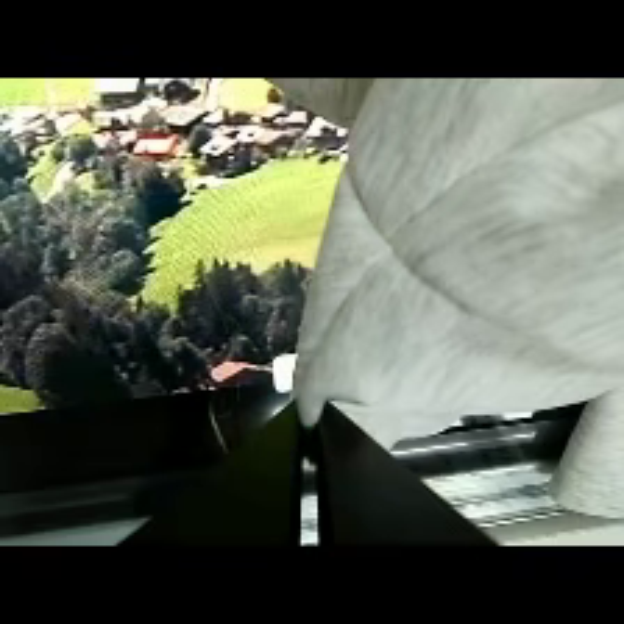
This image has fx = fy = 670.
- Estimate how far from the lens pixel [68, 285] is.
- It's roughly 9.9 in from the lens.
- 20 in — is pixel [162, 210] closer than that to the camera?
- yes
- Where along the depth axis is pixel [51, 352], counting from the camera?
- Its depth is about 10.4 in.
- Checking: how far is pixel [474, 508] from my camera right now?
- About 13.3 in from the camera.
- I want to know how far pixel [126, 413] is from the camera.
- Somewhere near 11.1 in.
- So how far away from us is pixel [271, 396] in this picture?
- That's 11.2 in.
